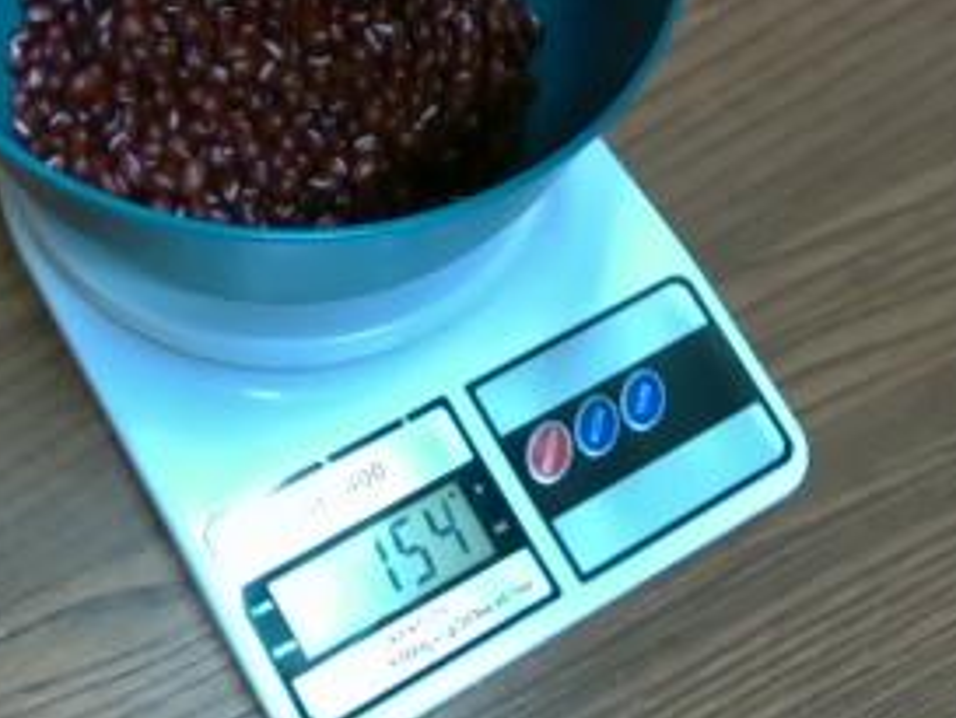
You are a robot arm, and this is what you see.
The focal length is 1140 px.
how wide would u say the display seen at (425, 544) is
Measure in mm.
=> 21 millimeters
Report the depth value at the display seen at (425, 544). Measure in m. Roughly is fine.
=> 0.27 meters
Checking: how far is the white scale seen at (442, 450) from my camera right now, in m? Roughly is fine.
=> 0.28 meters
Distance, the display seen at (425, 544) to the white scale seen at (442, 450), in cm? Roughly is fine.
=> 2 centimeters
